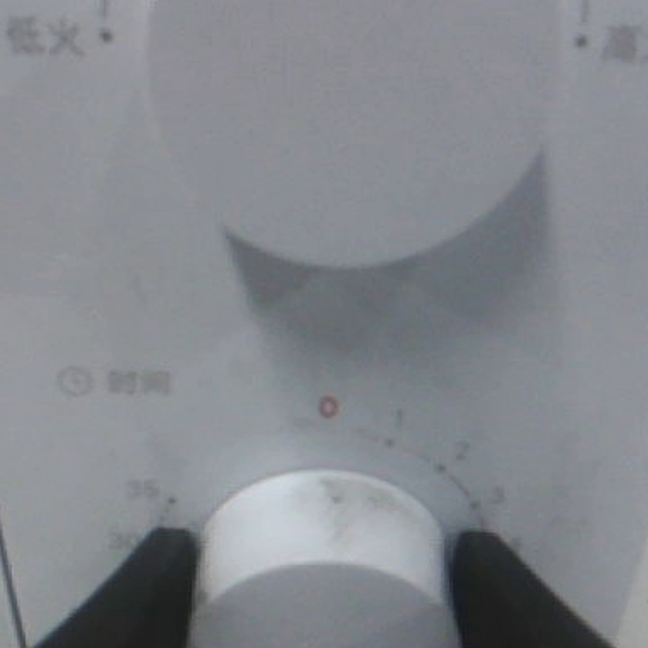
gripper centering move for the red zero located at [326, 409]: 0.0 in right, then 1.1 in up
viewer distance to the red zero located at [326, 409]: 4.3 in
